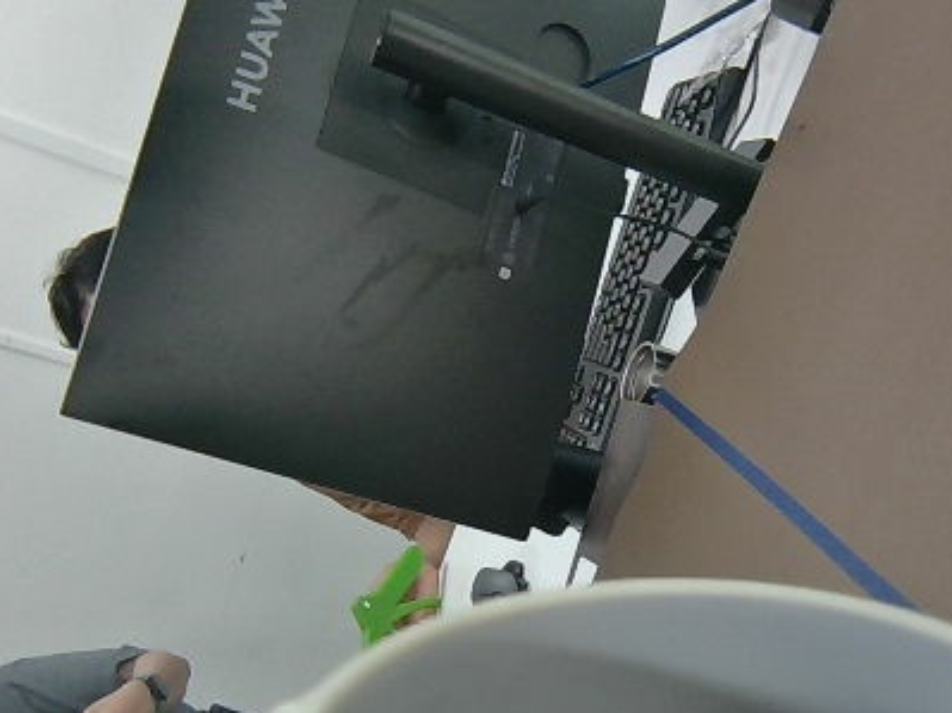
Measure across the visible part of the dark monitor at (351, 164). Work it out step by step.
Real span: about 31.1 cm
Edges: (154, 112), (606, 233)
Span in pixels = sqrt((606 - 154)^2 + (233 - 112)^2) = 468 px
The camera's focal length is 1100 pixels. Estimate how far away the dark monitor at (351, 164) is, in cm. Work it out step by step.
Depth = focal length * real span / span in pixels = 1100 * 31.1 / 468 = 73.1 cm
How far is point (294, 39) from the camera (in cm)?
71.6
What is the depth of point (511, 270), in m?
0.78
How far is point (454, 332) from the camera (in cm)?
76.3
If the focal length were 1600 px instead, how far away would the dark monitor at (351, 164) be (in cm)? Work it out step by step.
Depth = focal length * real span / span in pixels = 1600 * 31.1 / 468 = 106.3 cm
